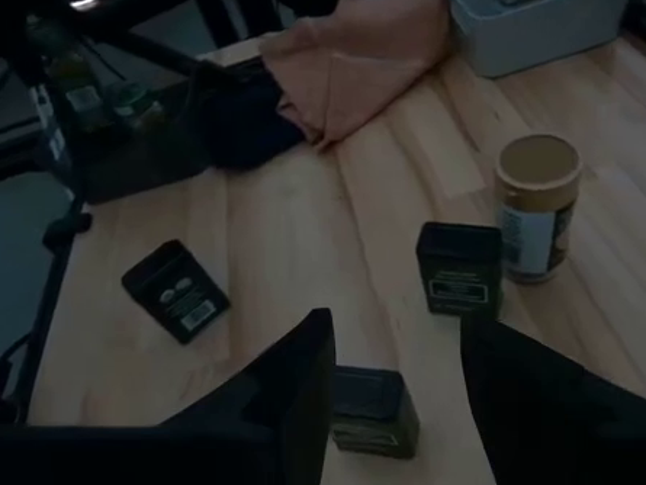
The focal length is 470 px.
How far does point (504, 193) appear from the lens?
31.9 cm

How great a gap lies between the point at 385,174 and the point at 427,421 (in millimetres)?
271

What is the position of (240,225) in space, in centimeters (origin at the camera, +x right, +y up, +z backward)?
(-8.9, 1.8, -52.3)

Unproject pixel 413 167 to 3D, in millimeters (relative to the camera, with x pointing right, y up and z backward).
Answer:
(99, 81, -506)

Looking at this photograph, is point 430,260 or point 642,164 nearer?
point 430,260

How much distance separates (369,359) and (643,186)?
0.294 metres

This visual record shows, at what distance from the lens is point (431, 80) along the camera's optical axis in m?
0.600

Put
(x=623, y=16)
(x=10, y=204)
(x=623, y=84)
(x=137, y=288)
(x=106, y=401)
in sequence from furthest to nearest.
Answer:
(x=10, y=204) → (x=623, y=16) → (x=623, y=84) → (x=106, y=401) → (x=137, y=288)

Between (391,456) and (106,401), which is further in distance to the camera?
(106,401)

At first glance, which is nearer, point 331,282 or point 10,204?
point 331,282

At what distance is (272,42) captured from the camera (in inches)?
24.32

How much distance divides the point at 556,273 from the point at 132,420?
1.226ft

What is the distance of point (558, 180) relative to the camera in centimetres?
29.7

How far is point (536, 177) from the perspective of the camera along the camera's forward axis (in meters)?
0.303

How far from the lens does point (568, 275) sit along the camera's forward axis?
37.2cm

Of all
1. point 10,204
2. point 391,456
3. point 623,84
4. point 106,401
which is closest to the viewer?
point 391,456

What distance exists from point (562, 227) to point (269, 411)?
323 millimetres

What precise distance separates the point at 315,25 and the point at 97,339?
1.455 feet

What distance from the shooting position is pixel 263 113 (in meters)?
0.598

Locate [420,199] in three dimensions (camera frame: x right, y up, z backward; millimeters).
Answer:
(100, 43, -473)

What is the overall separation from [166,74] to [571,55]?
0.531 meters

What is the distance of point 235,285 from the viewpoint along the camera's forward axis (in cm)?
46.9

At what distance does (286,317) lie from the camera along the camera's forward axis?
1.401 ft
